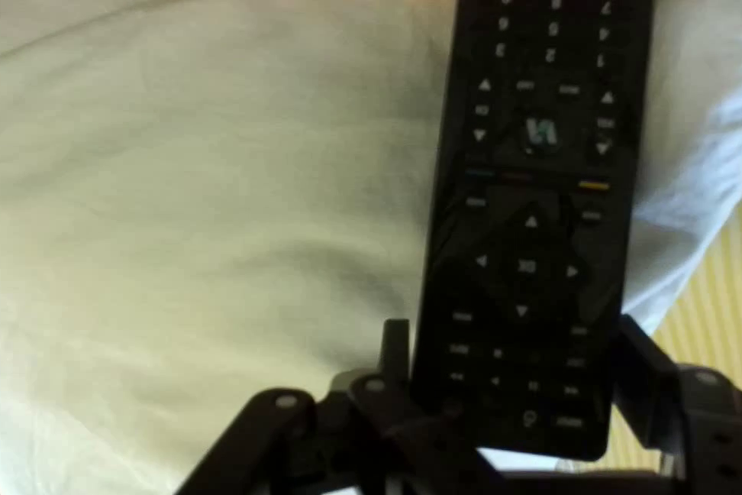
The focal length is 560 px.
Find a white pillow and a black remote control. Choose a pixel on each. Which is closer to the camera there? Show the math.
White pillow: at (175, 147), depth ≈ 19.2 cm
Black remote control: at (541, 124), depth ≈ 14.7 cm
Depths: 14.7 < 19.2
Closer: black remote control
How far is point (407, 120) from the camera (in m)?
0.189
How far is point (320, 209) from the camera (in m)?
0.193
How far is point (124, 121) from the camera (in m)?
0.190
